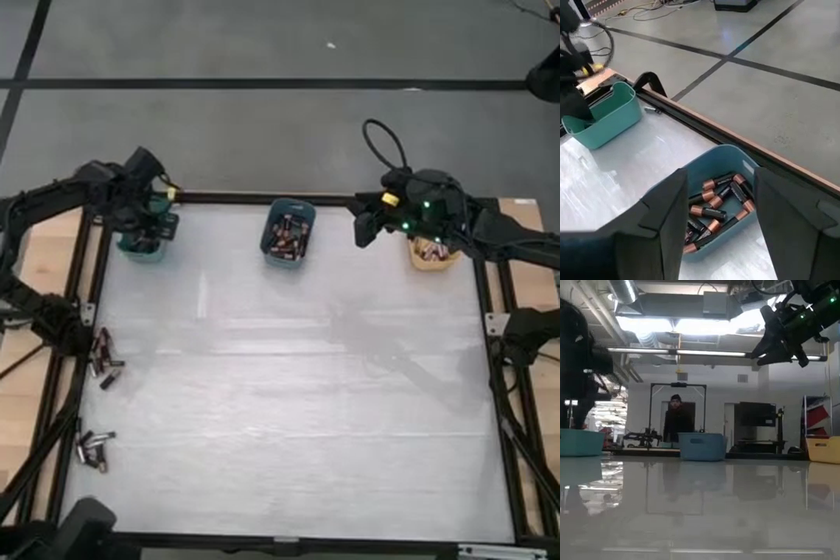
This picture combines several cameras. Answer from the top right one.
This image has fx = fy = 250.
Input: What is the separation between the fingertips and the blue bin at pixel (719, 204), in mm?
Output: ~249 millimeters.
